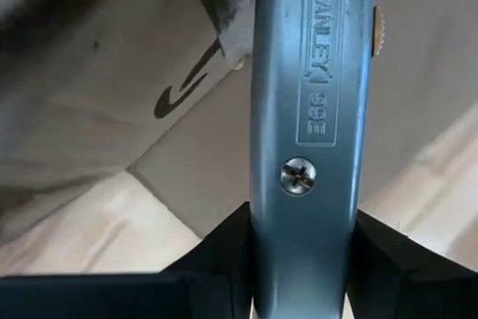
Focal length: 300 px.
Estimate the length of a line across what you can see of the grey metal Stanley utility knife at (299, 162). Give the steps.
True size ≈ 2.8 cm
Edge pixels: (251, 161), (360, 164)
Size in pixels = sqrt((360 - 251)^2 + (164 - 161)^2) = 109 px
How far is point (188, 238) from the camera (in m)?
0.20
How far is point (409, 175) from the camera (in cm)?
21.3
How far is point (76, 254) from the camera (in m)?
0.19
